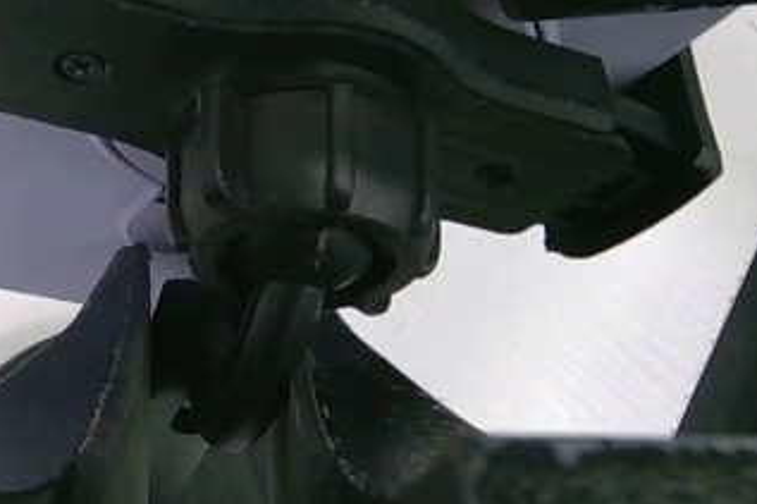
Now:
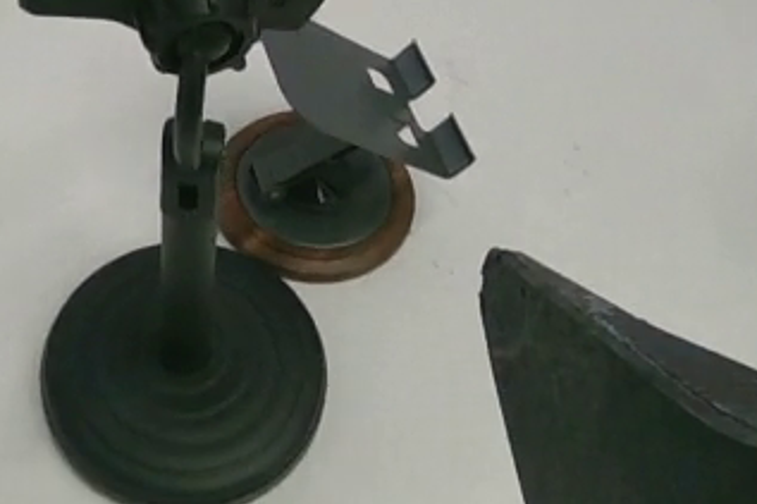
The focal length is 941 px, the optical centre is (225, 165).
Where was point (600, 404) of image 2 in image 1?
on the gripper
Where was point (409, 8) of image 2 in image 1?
out of view
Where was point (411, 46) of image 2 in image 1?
out of view
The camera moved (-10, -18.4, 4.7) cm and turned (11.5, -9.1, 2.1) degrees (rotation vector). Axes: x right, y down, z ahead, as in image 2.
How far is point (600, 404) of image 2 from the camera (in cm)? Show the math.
In image 1: it moves with the camera, so can't triangulate
Depth ≈ 10.3 cm
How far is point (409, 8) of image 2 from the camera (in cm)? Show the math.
In image 1: out of view, so can't triangulate
Depth ≈ 51.3 cm
